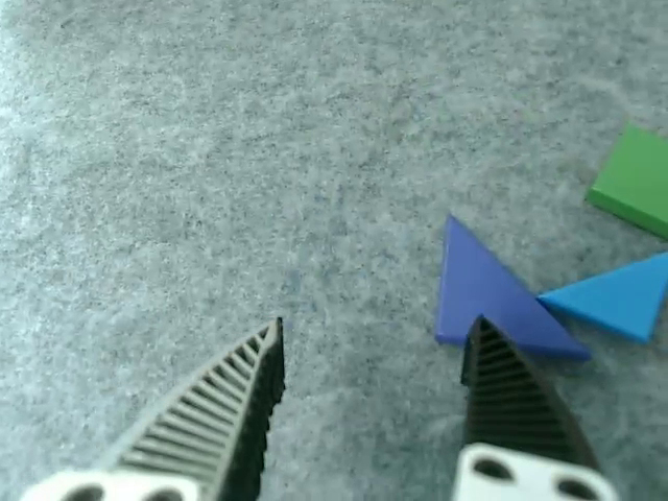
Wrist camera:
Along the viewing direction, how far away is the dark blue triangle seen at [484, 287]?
Approx. 146 mm.

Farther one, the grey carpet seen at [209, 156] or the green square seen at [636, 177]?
The grey carpet.

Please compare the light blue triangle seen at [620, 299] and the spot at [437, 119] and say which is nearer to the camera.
The light blue triangle seen at [620, 299].

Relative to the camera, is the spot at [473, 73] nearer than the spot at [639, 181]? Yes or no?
No.

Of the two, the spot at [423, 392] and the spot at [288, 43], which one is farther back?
The spot at [288, 43].

